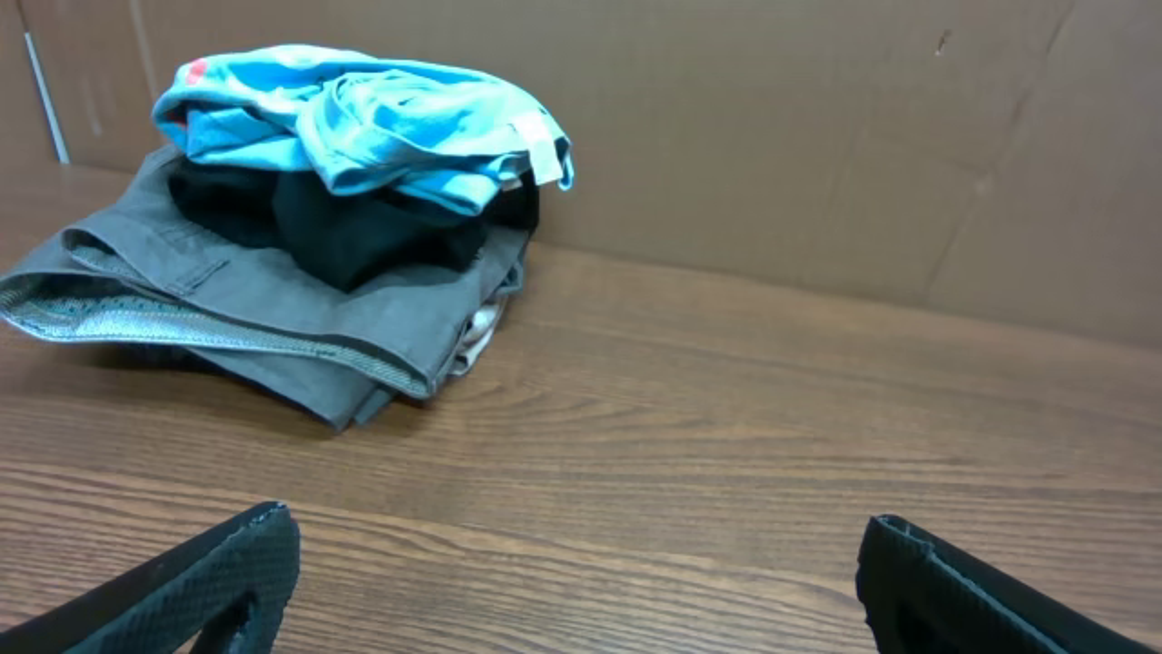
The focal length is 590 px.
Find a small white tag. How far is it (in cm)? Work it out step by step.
Location: (531, 128)
Endpoints: (525, 113), (552, 180)
Size in pixels = √((552 - 525)² + (180 - 113)²) = 72 px
Actual size ≈ 4.6 cm
Distance = focal length × actual size / size in pixels = 590 × 4.6 / 72 = 37.7 cm
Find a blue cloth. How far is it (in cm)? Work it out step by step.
Location: (422, 128)
Endpoints: (165, 91), (570, 160)
Size in pixels = √((570 - 165)² + (160 - 91)²) = 411 px
Actual size ≈ 24.9 cm
Distance = focal length × actual size / size in pixels = 590 × 24.9 / 411 = 35.7 cm
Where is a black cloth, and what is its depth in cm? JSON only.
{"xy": [356, 235], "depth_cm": 32.7}
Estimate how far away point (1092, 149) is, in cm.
56.2
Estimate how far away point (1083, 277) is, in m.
0.628
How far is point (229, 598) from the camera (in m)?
0.077
